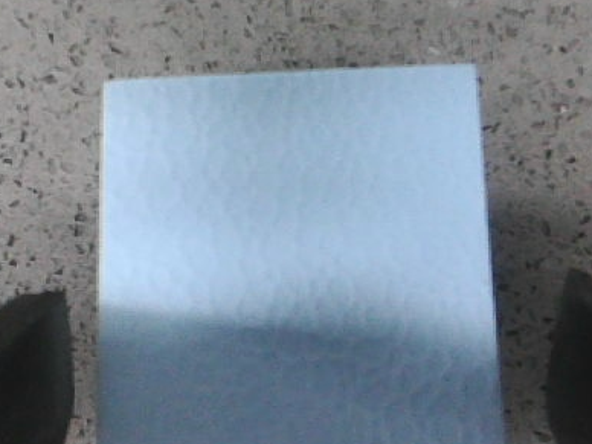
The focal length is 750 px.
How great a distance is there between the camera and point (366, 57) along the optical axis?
0.587ft

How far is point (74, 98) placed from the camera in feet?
0.598

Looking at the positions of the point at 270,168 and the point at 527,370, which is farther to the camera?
the point at 527,370

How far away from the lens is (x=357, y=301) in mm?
113

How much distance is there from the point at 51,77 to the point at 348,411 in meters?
0.117

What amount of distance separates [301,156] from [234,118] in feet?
0.040

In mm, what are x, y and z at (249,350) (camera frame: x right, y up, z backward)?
(-7, -19, -113)

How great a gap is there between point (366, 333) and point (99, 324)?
40 millimetres

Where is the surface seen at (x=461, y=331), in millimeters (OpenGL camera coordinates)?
(24, -16, -112)

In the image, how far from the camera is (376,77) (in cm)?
11.6

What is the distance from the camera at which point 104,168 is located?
118mm

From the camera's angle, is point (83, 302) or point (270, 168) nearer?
point (270, 168)

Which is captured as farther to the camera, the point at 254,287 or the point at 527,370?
the point at 527,370

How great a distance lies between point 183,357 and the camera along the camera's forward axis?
11.4 cm

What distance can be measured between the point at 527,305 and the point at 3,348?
0.398ft

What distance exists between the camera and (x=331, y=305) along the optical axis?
0.372ft

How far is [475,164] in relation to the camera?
11.4 cm

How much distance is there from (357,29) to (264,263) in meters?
0.087

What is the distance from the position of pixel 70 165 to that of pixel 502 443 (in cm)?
11.9

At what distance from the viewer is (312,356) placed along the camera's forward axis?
0.113 meters

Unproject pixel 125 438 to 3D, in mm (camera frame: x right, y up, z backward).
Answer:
(-25, -31, -113)
